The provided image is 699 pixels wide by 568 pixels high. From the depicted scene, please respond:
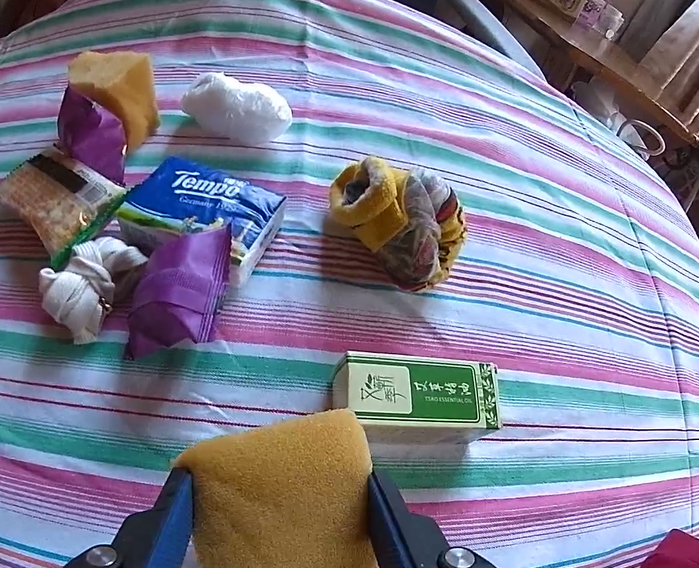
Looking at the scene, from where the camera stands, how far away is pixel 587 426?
0.21 metres

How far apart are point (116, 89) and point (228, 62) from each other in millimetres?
135

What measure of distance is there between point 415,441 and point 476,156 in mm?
229

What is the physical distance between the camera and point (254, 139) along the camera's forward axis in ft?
0.80

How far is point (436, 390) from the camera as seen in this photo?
0.16 metres

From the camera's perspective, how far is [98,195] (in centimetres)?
17.7

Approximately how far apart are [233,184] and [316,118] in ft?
0.38

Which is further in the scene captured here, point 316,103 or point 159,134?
point 316,103

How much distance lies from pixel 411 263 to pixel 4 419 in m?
0.21

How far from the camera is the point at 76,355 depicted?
0.16 meters

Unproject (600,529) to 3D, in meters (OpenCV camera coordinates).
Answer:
(0.157, 0.128, 0.174)

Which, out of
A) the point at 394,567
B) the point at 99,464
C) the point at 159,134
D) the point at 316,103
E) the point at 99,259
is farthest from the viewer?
the point at 316,103

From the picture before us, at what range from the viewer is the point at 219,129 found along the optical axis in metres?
0.24

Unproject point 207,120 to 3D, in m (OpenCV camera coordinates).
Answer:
(-0.084, -0.107, 0.232)

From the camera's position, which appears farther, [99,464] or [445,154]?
[445,154]

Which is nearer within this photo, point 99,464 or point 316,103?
point 99,464

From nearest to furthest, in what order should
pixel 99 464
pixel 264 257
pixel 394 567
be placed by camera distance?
pixel 394 567 < pixel 99 464 < pixel 264 257

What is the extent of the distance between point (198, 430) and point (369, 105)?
10.48 inches

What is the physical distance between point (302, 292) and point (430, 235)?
0.227 feet

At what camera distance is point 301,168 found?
250 millimetres

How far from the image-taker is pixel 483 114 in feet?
1.12

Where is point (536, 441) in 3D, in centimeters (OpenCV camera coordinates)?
(10.4, 7.8, 19.2)

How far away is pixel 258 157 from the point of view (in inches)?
9.79
